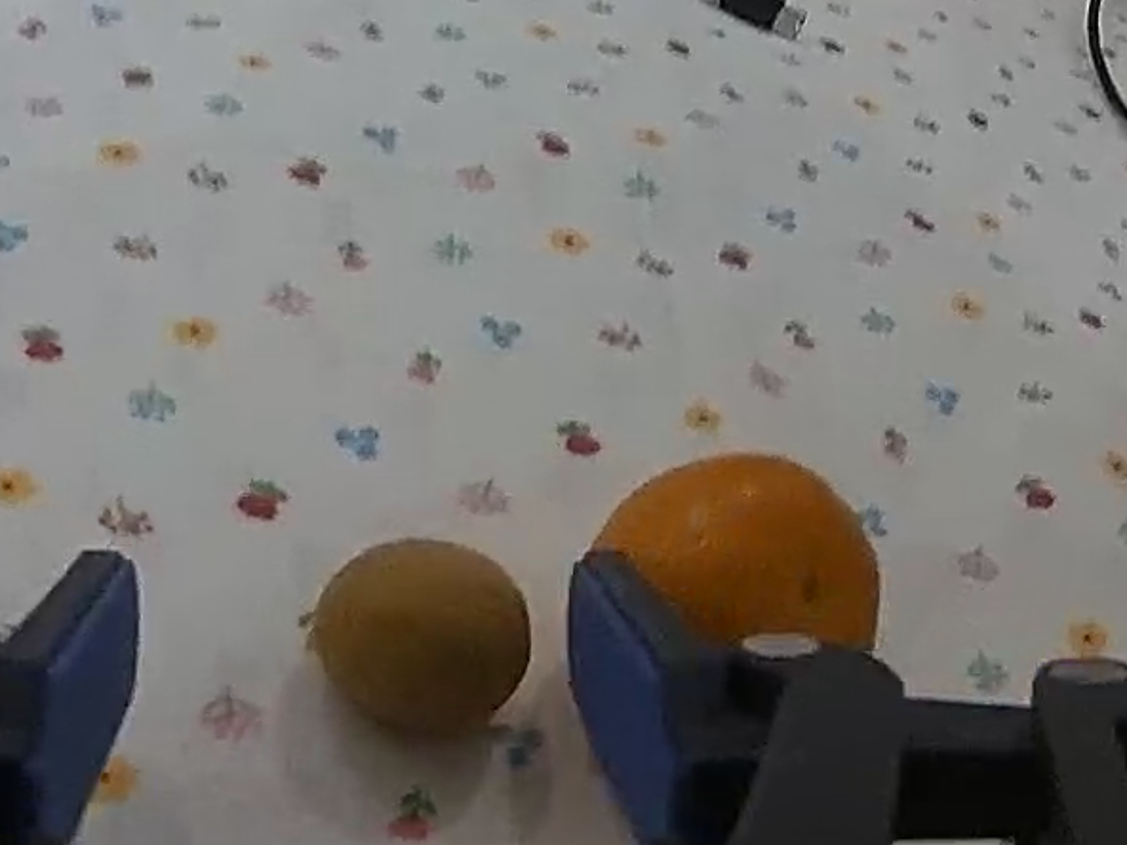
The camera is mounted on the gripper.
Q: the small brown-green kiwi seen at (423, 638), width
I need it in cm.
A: Close to 2.7cm.
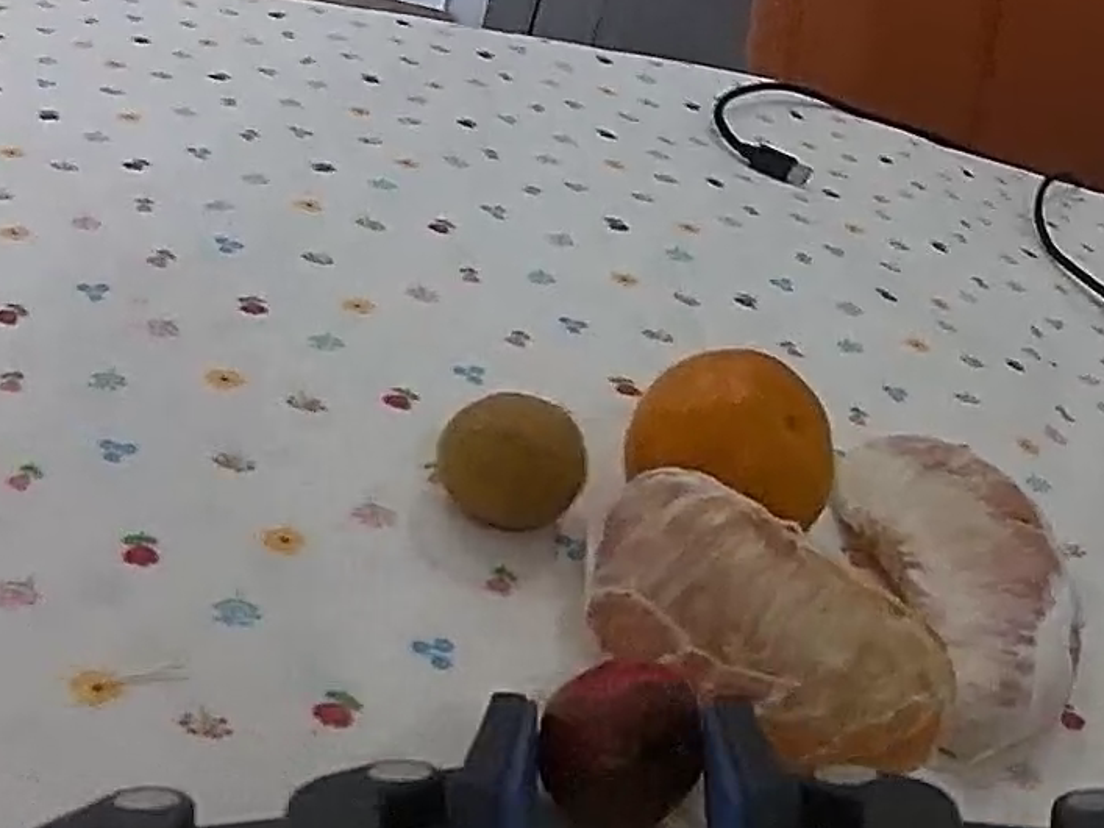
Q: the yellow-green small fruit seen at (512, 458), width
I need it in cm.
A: Close to 2.8cm.
